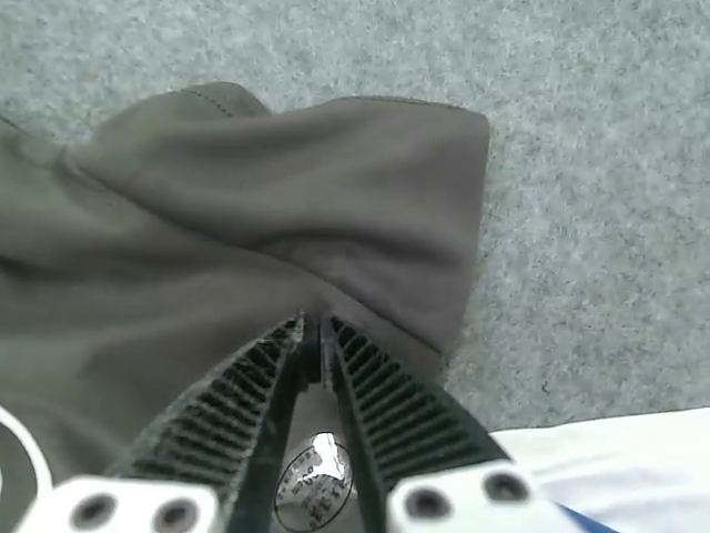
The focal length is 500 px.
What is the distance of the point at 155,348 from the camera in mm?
160

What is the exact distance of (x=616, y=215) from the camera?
0.190 metres

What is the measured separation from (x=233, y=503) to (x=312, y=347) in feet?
0.168

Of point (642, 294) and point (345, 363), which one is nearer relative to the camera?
point (345, 363)

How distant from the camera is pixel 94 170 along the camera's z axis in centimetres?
15.9

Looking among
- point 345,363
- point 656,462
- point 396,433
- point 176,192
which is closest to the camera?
point 396,433

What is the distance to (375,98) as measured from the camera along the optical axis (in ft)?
0.583

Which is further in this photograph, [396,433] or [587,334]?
[587,334]

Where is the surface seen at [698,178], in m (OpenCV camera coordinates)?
(0.135, -0.031, 0.195)

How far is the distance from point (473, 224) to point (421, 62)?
0.204ft

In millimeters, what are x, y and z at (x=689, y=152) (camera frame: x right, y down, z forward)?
(132, -41, 195)

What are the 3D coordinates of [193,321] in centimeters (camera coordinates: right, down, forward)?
(-5.0, 2.0, 16.2)

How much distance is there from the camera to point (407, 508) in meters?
0.074

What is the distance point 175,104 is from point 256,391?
0.105m

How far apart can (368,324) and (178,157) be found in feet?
0.270

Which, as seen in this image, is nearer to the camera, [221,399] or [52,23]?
[221,399]

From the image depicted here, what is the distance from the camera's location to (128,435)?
0.159 meters

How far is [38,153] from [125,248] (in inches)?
1.70

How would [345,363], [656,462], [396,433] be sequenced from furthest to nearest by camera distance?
1. [656,462]
2. [345,363]
3. [396,433]

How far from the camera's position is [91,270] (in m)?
0.159

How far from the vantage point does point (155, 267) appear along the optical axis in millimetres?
162

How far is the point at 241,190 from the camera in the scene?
0.536 ft

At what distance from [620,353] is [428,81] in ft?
0.403
